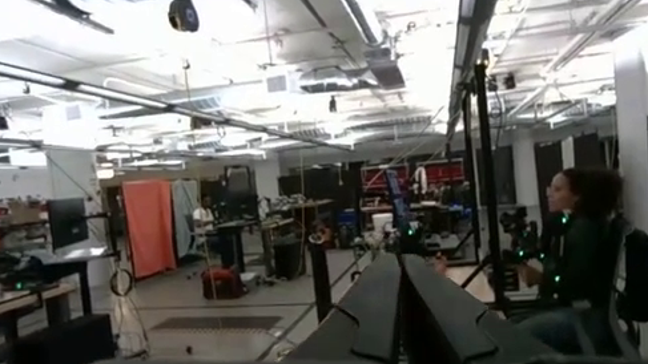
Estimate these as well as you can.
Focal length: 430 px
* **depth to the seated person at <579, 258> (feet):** 5.7
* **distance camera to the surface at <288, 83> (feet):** 18.5
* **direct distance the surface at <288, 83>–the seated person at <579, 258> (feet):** 14.7
